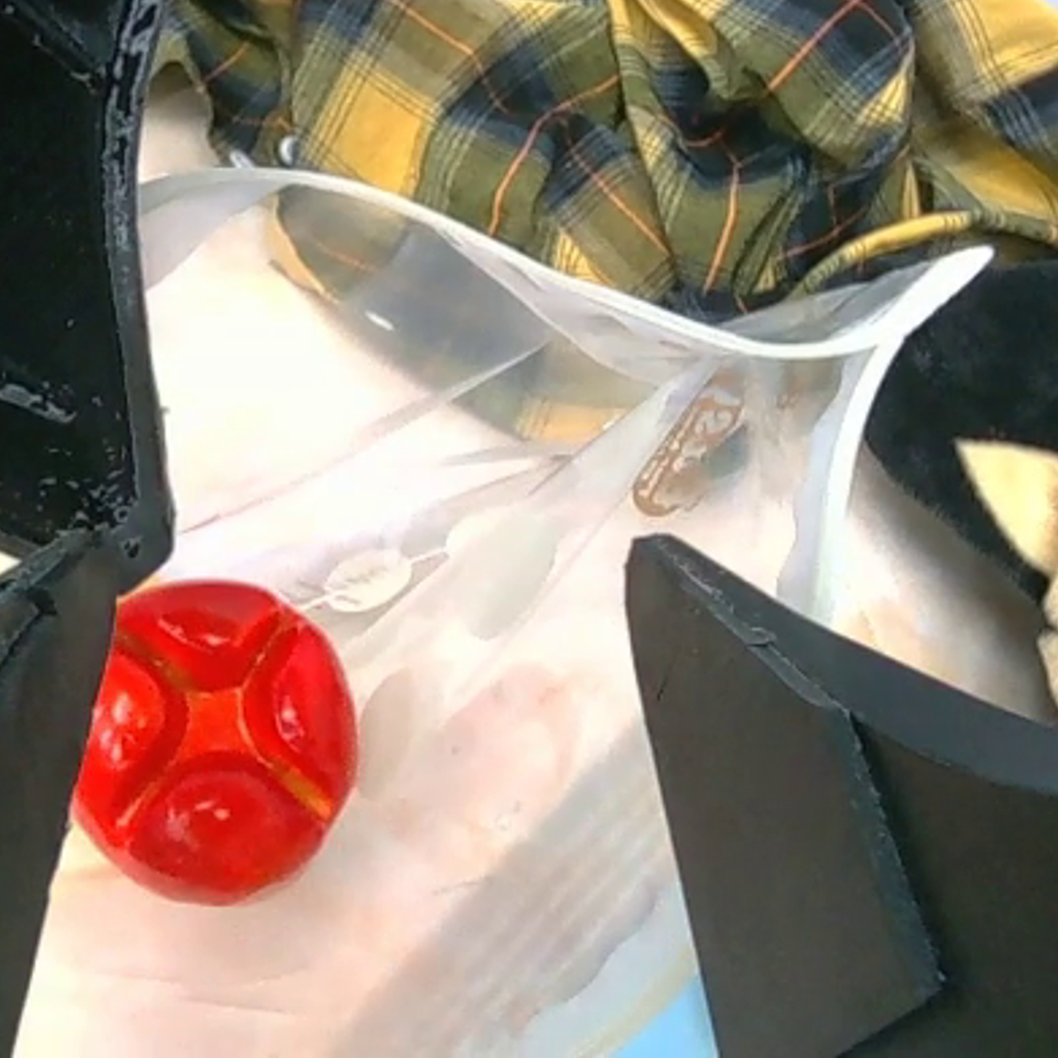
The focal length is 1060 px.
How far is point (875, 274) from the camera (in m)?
0.400
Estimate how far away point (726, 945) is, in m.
0.109
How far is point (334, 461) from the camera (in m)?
0.385
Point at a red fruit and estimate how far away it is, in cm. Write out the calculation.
Location: (215, 742)
Edge pixels: (188, 899), (260, 588)
Span in pixels = sqrt((260 - 188)**2 + (899 - 588)**2) = 319 px
True span ~ 5.9 cm
Distance = focal length * true span / span in pixels = 1060 * 5.9 / 319 = 19.6 cm
